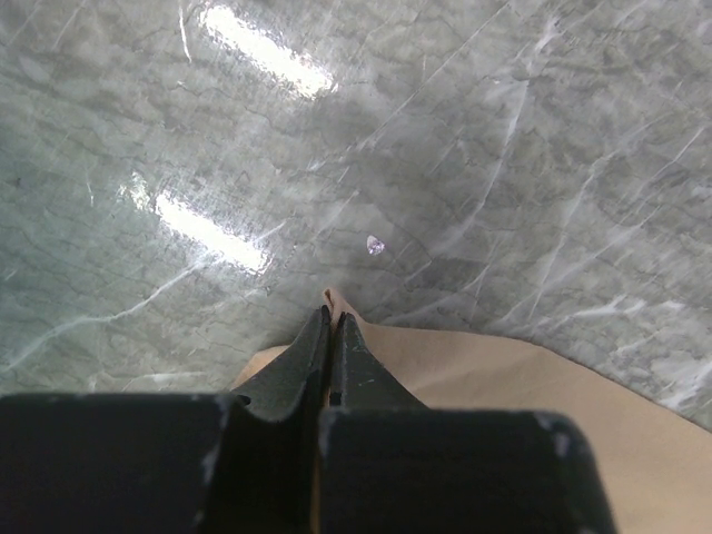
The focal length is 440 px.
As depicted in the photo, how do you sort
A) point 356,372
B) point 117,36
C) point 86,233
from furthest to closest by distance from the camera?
1. point 86,233
2. point 117,36
3. point 356,372

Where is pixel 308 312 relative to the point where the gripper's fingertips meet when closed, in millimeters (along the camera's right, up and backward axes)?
(-12, 1, -19)

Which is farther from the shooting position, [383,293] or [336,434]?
[383,293]

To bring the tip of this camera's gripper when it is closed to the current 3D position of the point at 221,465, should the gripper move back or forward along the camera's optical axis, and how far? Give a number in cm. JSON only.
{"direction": "back", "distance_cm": 11.3}

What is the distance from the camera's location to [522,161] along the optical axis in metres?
0.150

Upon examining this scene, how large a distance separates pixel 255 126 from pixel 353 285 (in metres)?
0.066

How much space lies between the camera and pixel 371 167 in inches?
5.93

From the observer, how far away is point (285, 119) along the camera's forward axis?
145 mm

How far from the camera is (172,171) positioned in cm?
15.1

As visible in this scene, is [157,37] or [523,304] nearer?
[157,37]

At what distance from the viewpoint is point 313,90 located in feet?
0.468

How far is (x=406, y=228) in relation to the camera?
0.158 metres

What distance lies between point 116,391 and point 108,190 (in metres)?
0.083

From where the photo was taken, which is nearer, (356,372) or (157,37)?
(356,372)

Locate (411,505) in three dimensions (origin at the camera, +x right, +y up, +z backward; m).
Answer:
(0.004, -0.016, -0.029)

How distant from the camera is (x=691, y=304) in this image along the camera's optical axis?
0.168 meters

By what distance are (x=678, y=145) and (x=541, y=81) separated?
5.4 centimetres

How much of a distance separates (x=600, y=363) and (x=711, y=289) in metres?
0.049

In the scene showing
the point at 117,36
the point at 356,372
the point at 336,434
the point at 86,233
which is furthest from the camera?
the point at 86,233

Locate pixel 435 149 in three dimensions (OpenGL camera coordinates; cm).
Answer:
(2.8, 4.1, -14.9)

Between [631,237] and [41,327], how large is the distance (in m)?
0.228

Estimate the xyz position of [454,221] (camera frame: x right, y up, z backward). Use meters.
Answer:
(0.036, 0.017, -0.157)

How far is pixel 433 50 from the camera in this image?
13.9 centimetres

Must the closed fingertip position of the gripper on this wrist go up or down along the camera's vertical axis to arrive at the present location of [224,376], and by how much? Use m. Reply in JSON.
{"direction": "down", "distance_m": 0.026}

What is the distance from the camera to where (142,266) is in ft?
0.530

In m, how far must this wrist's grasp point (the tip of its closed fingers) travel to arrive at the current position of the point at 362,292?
0.021

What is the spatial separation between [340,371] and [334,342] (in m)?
0.027
